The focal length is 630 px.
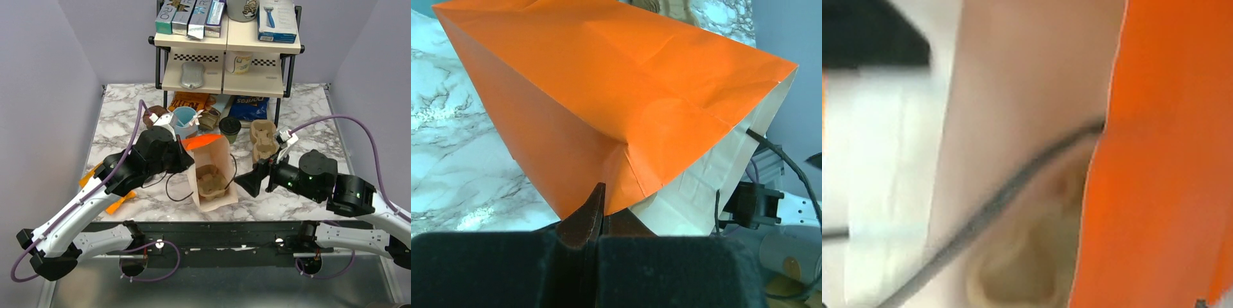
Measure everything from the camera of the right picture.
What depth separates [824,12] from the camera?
252mm

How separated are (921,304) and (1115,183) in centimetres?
14.5

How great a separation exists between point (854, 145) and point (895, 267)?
0.063m

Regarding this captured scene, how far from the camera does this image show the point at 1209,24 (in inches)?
9.05

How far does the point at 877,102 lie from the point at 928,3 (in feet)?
0.157

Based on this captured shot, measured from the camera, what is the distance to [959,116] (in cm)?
29.2

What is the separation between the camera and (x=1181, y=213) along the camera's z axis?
0.256m

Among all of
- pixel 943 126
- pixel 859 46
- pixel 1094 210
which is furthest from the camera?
pixel 943 126

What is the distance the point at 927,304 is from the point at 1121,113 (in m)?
0.162

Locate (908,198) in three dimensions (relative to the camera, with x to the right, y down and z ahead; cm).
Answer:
(-5.6, 2.2, 29.5)

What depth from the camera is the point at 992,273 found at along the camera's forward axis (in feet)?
1.078

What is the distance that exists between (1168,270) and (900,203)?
0.127 metres

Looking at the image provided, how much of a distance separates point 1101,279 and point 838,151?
0.440 feet

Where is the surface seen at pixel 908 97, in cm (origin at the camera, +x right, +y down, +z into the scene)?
(-5.2, -2.4, 28.1)

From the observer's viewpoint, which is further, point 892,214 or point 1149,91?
point 892,214

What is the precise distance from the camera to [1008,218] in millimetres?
326

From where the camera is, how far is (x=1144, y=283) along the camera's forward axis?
0.814ft

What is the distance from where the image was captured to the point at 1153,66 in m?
0.209

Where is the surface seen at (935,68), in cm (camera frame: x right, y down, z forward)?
(-4.0, -3.6, 28.0)

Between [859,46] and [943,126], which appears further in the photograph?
[943,126]

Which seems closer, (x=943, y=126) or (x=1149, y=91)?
(x=1149, y=91)

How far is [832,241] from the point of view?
0.291 metres

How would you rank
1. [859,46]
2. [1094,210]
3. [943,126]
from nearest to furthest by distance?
[1094,210], [859,46], [943,126]
